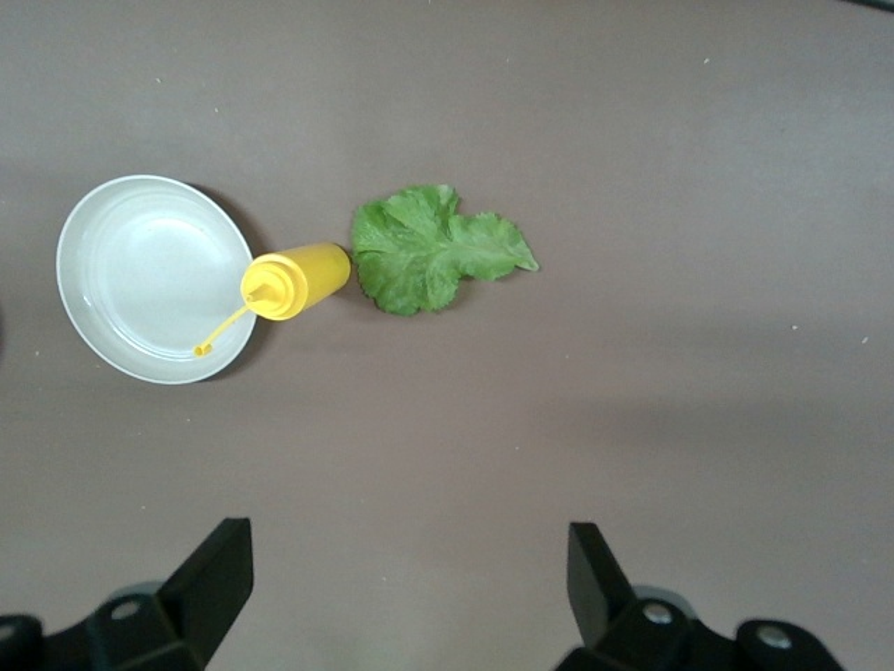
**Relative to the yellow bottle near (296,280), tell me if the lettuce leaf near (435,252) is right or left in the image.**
right

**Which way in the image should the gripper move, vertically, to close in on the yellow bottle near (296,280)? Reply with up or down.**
up

